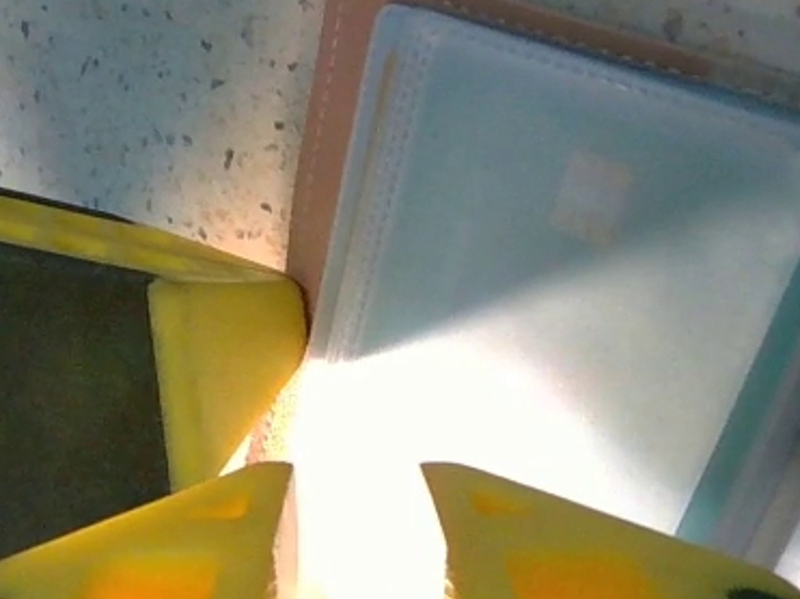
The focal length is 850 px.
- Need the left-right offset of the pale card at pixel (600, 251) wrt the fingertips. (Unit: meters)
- Right by 0.030m.
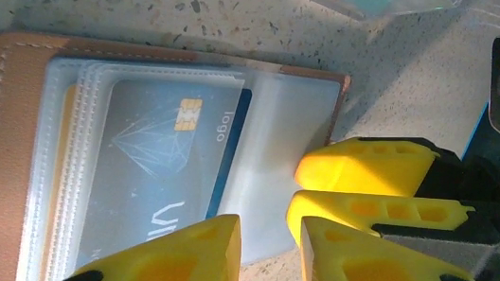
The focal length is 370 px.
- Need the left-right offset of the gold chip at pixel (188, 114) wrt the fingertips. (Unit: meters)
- Left by 0.026m.
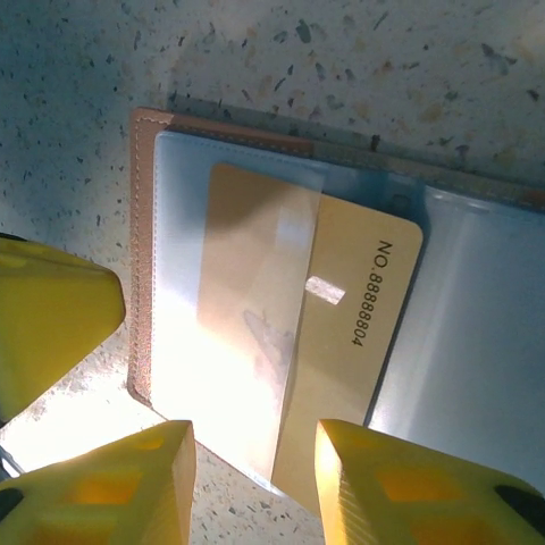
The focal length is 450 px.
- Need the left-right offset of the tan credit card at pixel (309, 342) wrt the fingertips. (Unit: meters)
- Right by 0.014m.
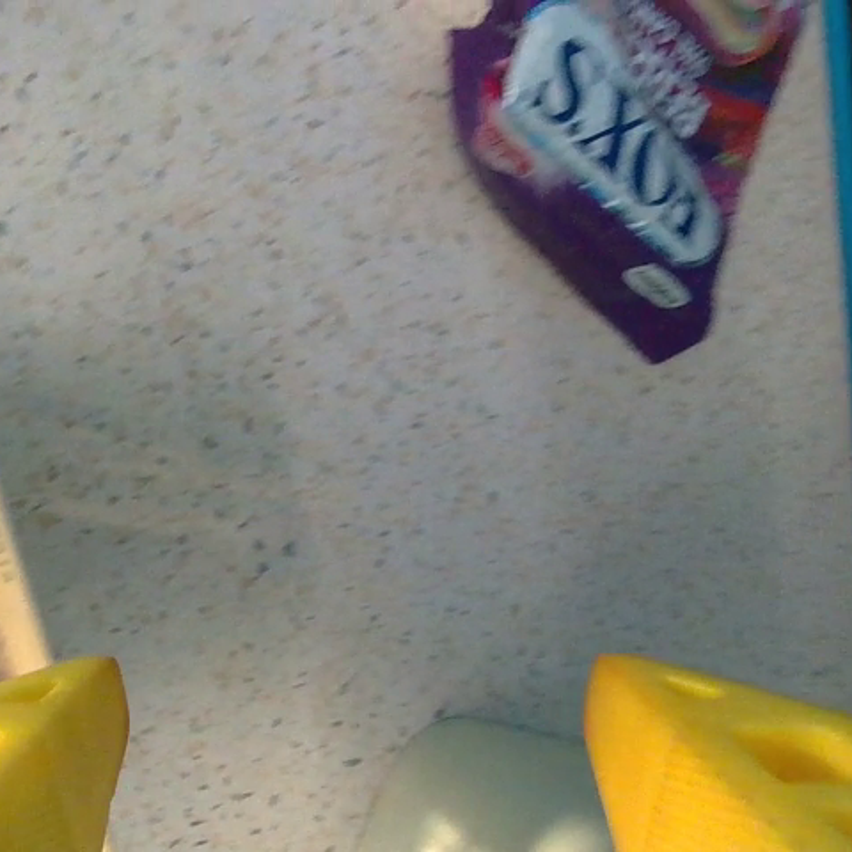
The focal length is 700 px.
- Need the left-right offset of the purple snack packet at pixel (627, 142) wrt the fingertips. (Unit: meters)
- Right by 0.073m.
